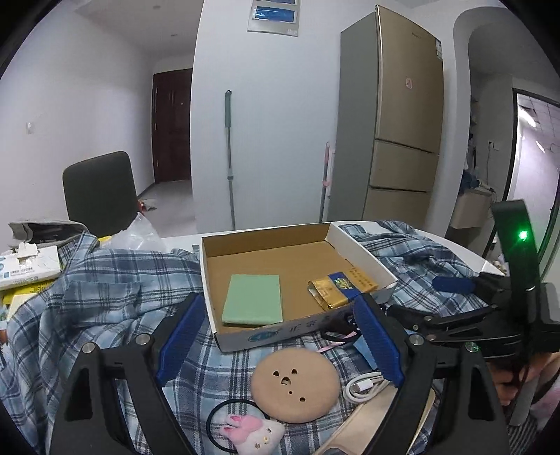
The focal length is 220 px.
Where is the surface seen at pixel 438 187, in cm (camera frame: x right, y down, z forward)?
(115.9, -35.8, 123.1)

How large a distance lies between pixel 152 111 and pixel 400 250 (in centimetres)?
424.8

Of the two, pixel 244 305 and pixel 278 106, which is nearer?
pixel 244 305

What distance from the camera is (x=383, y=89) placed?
0.77 metres

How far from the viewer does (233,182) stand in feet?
4.38

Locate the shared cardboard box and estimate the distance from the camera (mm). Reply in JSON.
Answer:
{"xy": [280, 259], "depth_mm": 355}

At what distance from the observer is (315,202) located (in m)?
1.53

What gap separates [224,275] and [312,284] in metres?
0.13

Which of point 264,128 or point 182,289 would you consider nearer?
point 182,289

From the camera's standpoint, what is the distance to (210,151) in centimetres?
121.3

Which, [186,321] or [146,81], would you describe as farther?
[146,81]

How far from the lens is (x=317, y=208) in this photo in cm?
155.8

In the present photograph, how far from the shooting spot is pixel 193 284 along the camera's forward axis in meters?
0.28

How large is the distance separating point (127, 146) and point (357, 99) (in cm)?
293.5

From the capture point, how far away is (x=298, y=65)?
3.448 ft

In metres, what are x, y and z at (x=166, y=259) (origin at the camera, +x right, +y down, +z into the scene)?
(-0.164, 0.033, 0.281)

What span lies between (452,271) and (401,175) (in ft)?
2.95

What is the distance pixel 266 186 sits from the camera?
1.40 m
